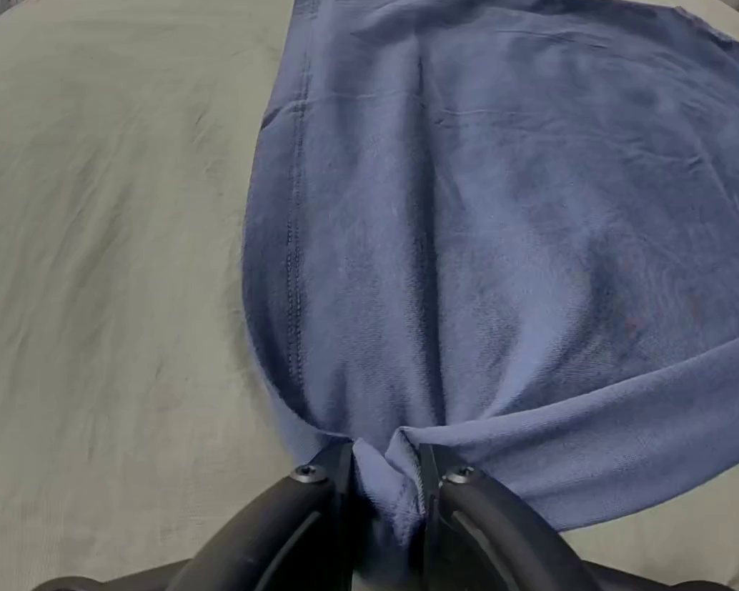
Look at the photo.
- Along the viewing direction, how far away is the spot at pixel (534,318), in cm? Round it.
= 12
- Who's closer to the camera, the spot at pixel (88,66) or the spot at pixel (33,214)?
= spot at pixel (33,214)
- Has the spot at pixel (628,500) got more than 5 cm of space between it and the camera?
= yes
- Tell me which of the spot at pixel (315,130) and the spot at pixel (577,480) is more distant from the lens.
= spot at pixel (315,130)
